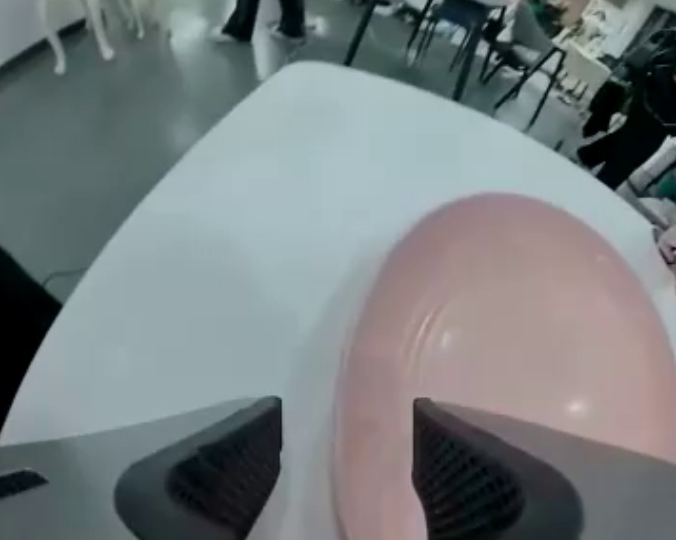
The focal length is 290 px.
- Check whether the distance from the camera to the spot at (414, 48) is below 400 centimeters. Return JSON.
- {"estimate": true}
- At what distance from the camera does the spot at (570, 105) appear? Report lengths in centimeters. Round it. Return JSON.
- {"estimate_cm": 302}
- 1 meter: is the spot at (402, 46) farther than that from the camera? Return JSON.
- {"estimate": true}
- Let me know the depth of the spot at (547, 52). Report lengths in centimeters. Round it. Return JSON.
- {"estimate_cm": 141}
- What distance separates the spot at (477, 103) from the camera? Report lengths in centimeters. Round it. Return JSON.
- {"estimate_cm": 209}
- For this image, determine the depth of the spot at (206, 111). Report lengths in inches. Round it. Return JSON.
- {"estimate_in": 56}
